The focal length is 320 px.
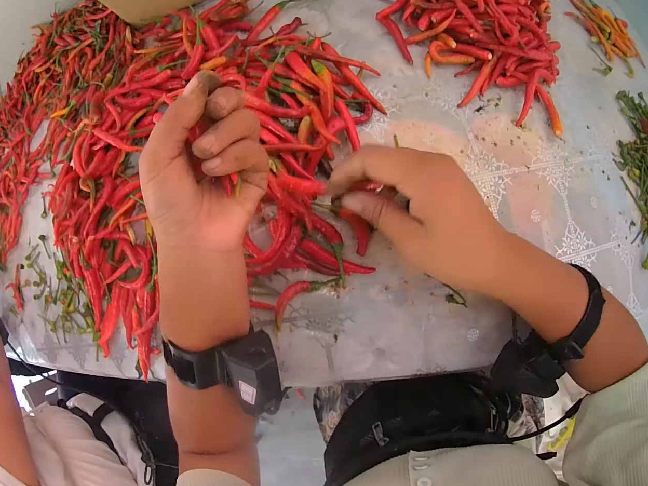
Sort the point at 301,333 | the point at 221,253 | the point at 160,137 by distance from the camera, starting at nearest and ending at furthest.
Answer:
1. the point at 160,137
2. the point at 221,253
3. the point at 301,333

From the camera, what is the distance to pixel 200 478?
0.658ft

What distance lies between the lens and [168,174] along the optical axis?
0.159 meters

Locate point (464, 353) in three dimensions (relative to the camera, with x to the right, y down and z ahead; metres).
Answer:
(0.125, 0.090, 0.246)

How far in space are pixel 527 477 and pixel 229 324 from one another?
263 millimetres

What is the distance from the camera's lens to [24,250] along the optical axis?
36.0 centimetres

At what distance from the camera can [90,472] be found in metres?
0.326

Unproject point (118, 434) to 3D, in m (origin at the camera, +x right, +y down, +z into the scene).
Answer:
(-0.389, 0.376, 0.444)

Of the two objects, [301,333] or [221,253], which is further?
[301,333]

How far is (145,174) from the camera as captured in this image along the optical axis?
0.158 metres

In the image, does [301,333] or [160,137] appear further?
[301,333]

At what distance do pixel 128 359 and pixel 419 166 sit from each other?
0.349 metres

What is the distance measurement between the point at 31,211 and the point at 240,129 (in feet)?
1.548

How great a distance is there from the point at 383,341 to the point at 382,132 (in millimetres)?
181

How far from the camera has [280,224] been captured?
10.45 inches

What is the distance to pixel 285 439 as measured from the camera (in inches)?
39.39

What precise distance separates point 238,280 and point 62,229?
290 mm

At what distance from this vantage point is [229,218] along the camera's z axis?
191 millimetres

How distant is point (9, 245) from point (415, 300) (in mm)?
639

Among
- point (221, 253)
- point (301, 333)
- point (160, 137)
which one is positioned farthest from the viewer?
point (301, 333)

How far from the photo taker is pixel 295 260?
0.854 ft

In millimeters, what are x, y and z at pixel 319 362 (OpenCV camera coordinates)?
(-2, 102, 262)

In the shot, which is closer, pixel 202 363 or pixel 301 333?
pixel 202 363
